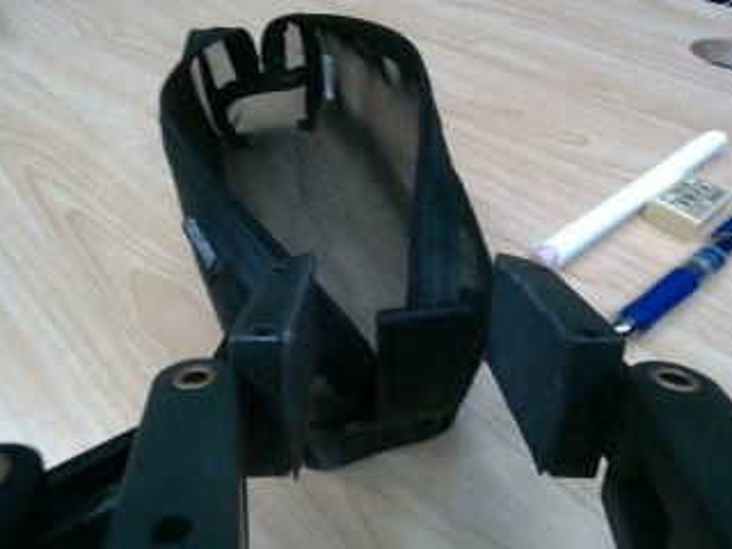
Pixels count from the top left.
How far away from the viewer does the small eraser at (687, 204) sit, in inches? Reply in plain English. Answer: From where the picture was taken, the small eraser at (687, 204) is about 8.6 inches away.
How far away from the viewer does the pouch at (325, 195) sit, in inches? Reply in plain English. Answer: From where the picture was taken, the pouch at (325, 195) is about 9.6 inches away.
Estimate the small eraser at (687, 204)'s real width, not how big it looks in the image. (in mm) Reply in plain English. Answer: For the small eraser at (687, 204), the width is 21 millimetres.
